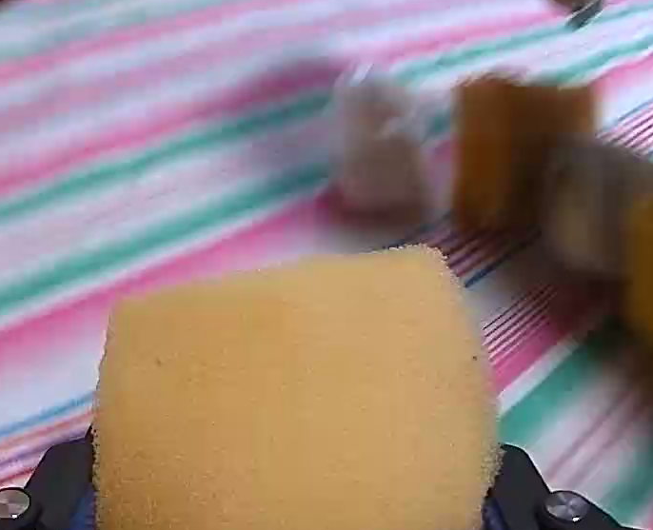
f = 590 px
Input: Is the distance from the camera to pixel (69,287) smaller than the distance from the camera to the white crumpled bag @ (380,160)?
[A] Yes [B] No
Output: [A] Yes
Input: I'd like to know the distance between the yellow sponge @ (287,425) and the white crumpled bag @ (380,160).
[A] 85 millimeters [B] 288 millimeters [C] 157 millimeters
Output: [C] 157 millimeters
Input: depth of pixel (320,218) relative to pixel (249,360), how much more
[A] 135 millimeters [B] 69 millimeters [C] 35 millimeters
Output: [A] 135 millimeters
